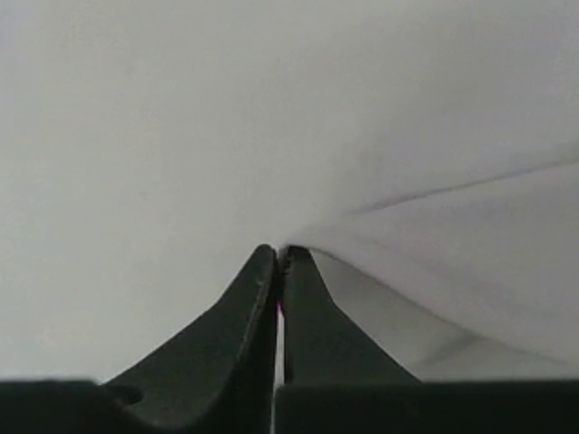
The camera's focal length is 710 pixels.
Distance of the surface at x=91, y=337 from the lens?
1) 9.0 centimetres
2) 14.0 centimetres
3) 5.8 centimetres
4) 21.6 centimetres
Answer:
4)
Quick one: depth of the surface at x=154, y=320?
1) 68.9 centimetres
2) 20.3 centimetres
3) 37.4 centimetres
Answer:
2)
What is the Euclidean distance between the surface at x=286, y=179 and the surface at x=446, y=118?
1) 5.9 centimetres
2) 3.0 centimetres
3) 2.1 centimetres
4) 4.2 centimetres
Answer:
4)
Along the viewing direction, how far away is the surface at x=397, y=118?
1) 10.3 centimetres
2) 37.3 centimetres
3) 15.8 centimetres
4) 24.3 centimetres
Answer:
3)
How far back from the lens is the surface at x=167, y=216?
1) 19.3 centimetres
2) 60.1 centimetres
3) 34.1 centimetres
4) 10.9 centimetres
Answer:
1)
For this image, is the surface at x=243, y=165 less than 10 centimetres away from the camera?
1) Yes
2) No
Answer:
2)
